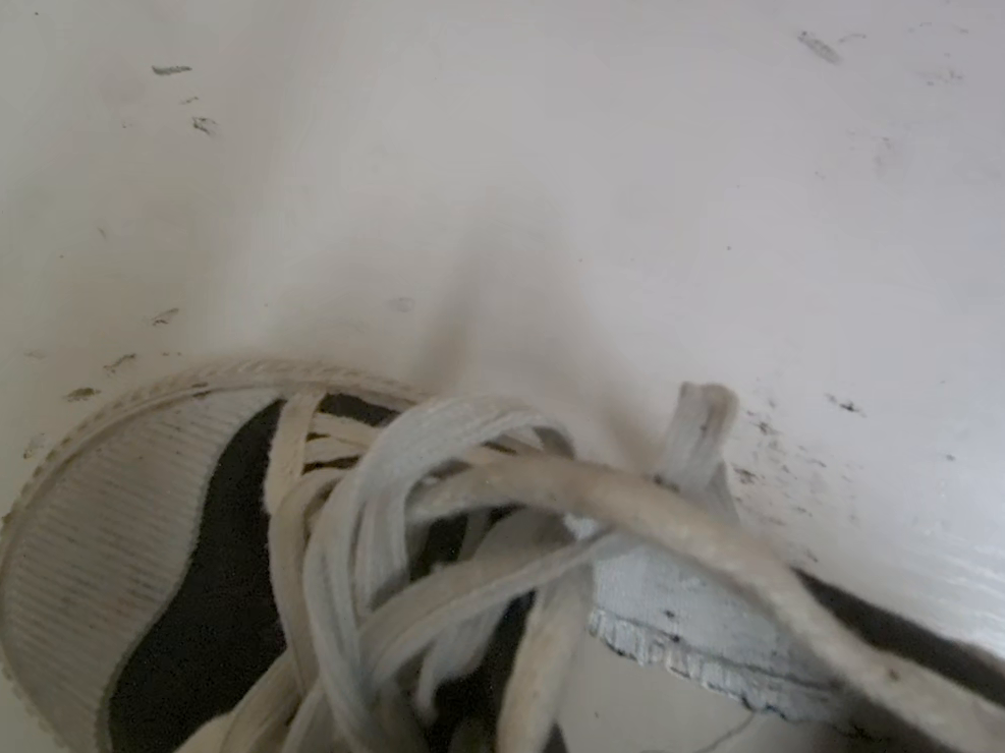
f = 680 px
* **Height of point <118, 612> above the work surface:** 3.5 centimetres
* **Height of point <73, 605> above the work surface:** 3.5 centimetres
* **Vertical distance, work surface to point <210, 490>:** 3.7 centimetres
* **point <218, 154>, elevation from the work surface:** 0.0 centimetres
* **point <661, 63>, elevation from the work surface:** 0.0 centimetres
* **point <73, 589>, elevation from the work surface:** 3.5 centimetres
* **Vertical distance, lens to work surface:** 17.1 centimetres
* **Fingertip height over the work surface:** 6.8 centimetres
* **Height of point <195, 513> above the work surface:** 3.7 centimetres
